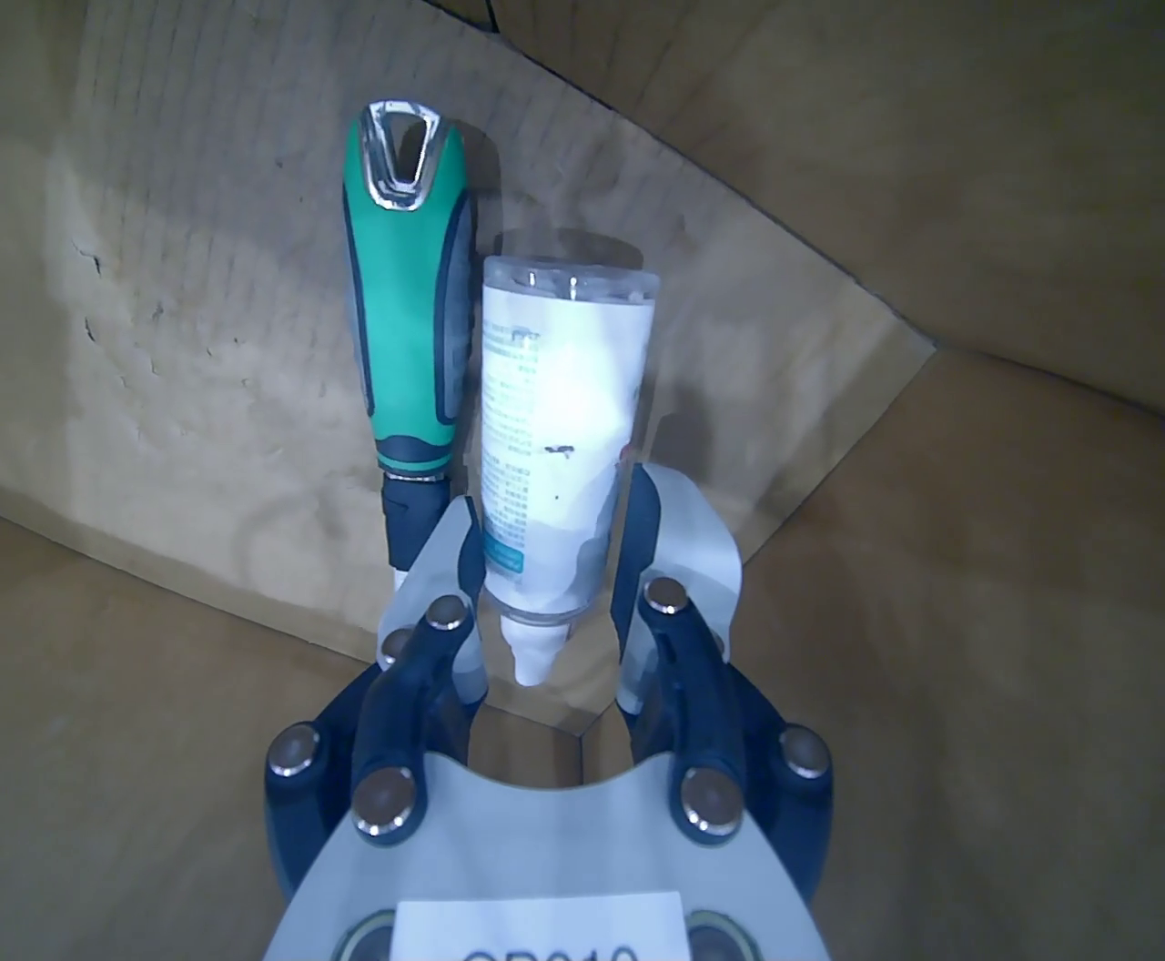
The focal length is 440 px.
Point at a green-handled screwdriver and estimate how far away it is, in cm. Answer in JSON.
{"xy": [410, 231], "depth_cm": 9.8}
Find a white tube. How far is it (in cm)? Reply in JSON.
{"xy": [564, 335], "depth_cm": 8.8}
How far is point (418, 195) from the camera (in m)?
0.095
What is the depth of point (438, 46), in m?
0.096
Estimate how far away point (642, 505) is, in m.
0.106
